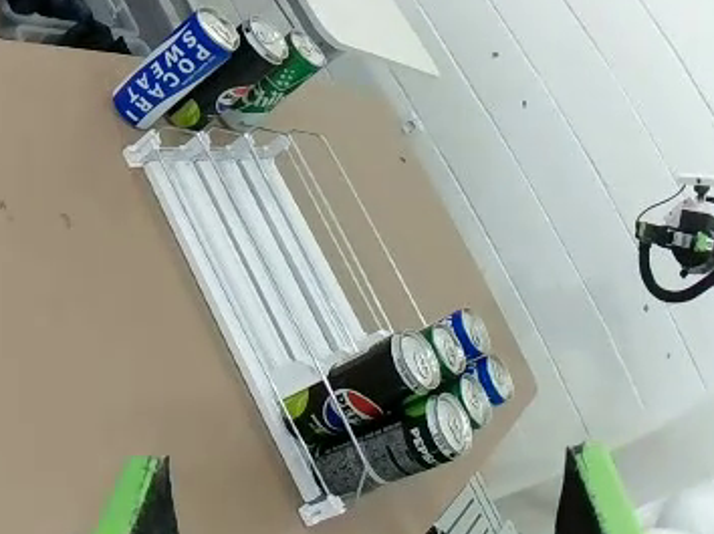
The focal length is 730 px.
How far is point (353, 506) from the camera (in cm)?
65.7
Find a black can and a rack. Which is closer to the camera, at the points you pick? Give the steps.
Black can: pixel (396, 369), depth ≈ 55.5 cm
Rack: pixel (289, 321), depth ≈ 71.7 cm
Compare the depths: 55.5 < 71.7
Closer: black can
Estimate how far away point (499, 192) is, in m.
2.056
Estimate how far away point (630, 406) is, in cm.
184.3
